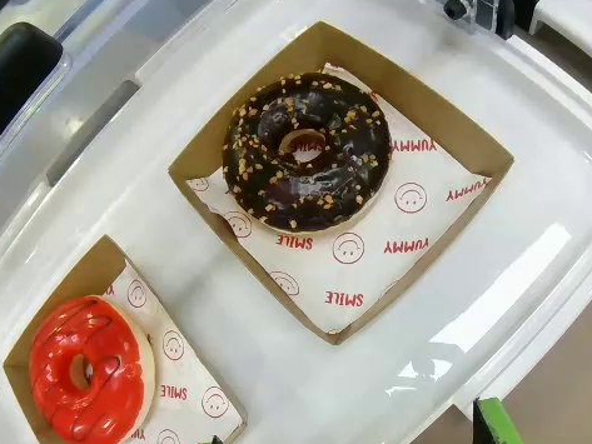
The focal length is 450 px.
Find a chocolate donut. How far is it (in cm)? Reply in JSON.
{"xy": [292, 195], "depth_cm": 22.6}
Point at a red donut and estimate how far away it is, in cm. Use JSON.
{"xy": [94, 418], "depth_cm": 24.2}
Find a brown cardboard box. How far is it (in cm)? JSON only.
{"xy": [322, 43], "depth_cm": 24.5}
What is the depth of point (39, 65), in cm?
7.3
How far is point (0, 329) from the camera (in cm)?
29.9
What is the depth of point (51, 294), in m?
0.264
